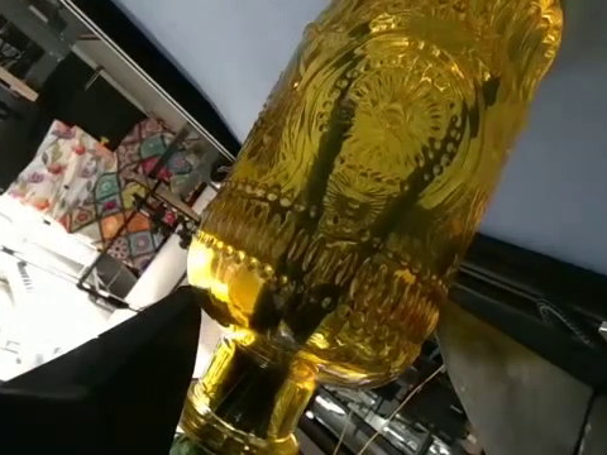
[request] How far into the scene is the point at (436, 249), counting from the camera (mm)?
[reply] The camera is separated from the point at (436, 249) by 96 mm.
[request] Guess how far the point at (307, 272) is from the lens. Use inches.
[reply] Along the camera's viewing axis, the point at (307, 272) is 3.5 in out.
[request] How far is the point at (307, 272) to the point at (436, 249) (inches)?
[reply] As the crow flies, the point at (307, 272) to the point at (436, 249) is 1.2 in.
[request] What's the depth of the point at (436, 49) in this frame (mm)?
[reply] The distance between the lens and the point at (436, 49) is 93 mm.
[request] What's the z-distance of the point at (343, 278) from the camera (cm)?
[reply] The camera sees the point at (343, 278) at a depth of 8.8 cm.
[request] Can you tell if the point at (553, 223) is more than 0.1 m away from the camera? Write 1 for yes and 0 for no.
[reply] 1
